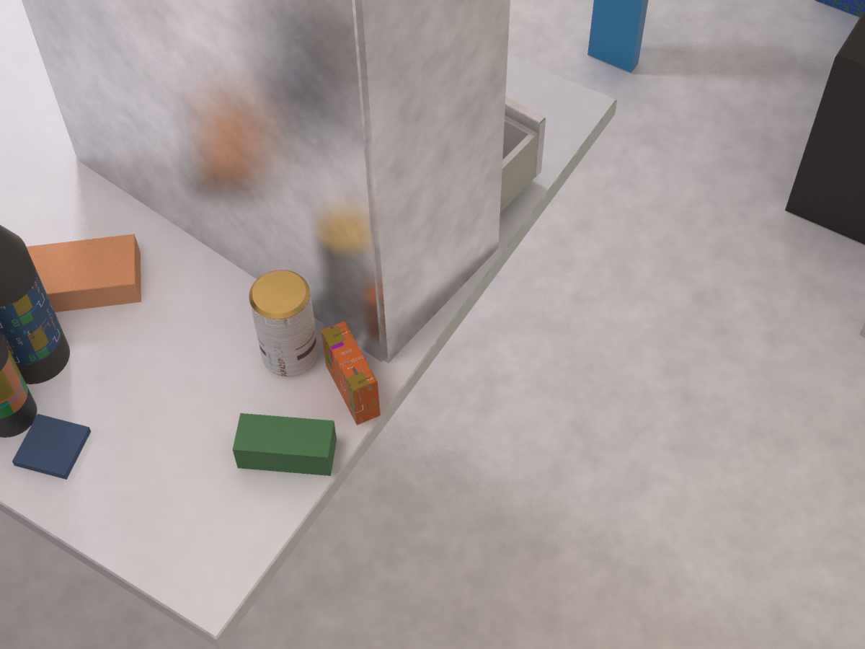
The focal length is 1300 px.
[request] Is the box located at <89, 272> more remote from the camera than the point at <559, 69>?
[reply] nope
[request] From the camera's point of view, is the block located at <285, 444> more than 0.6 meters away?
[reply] yep
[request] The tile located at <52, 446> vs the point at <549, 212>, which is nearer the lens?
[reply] The tile located at <52, 446> is closer to the camera.
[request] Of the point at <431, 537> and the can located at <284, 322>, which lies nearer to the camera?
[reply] The can located at <284, 322> is closer to the camera.
